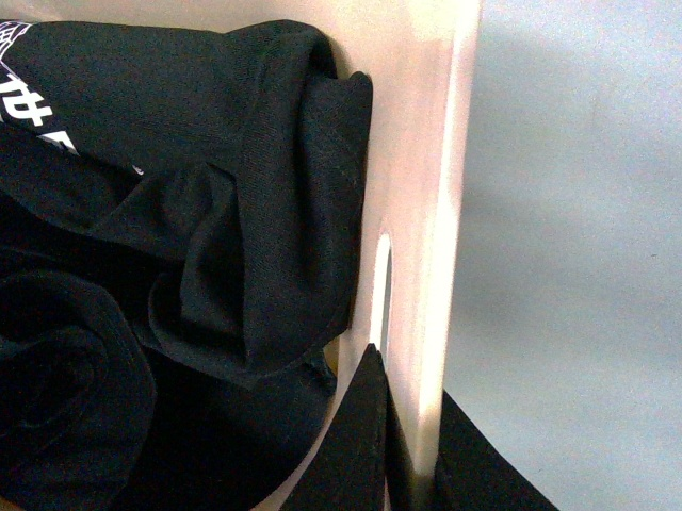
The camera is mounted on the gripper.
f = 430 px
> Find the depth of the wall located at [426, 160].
In camera coordinates, the wall located at [426, 160] has a depth of 7.2 cm.
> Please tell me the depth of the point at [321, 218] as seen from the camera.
From the lens, the point at [321, 218] is about 13.5 cm away.
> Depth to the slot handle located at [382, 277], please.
The slot handle located at [382, 277] lies at roughly 11.3 cm from the camera.
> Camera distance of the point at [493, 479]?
Relative to the camera, the point at [493, 479] sits at a depth of 6.1 cm.
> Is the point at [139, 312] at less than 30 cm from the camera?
yes
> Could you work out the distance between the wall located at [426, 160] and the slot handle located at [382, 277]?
The straight-line distance between the wall located at [426, 160] and the slot handle located at [382, 277] is 4.6 cm.
